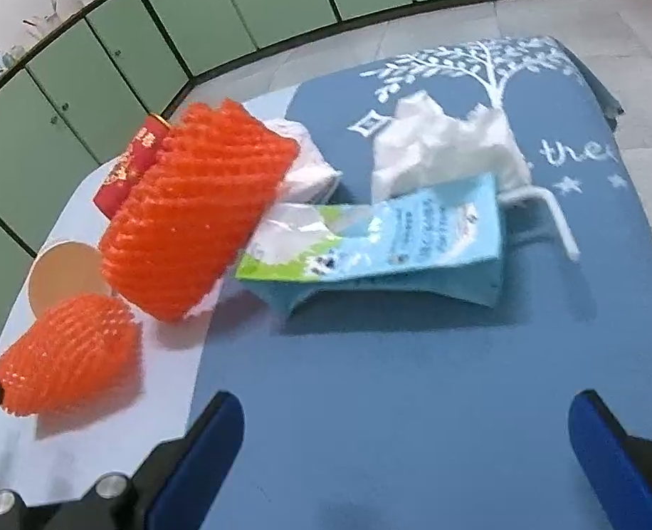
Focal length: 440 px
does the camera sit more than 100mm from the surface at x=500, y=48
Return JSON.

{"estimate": true}

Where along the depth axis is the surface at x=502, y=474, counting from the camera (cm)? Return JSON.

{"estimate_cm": 13.0}

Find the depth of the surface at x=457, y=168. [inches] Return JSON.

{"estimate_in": 7.0}

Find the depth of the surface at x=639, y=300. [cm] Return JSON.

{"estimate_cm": 14.1}

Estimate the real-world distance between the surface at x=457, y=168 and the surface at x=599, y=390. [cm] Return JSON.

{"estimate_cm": 10.8}

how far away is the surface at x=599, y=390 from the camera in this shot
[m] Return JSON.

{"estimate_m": 0.130}

